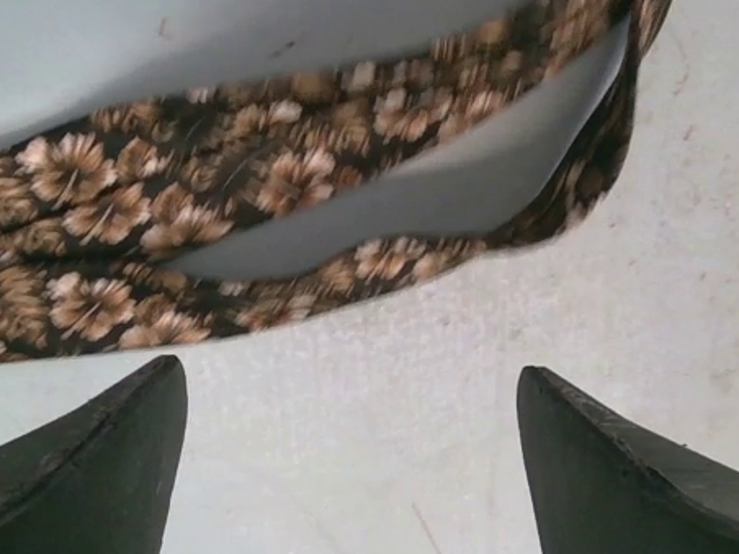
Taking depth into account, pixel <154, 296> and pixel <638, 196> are 0.178 meters apart.
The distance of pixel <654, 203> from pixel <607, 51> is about 0.063 meters.
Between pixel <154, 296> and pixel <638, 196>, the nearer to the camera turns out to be pixel <154, 296>.
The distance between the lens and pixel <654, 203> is 0.267 meters.
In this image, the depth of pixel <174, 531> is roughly 0.268 meters.
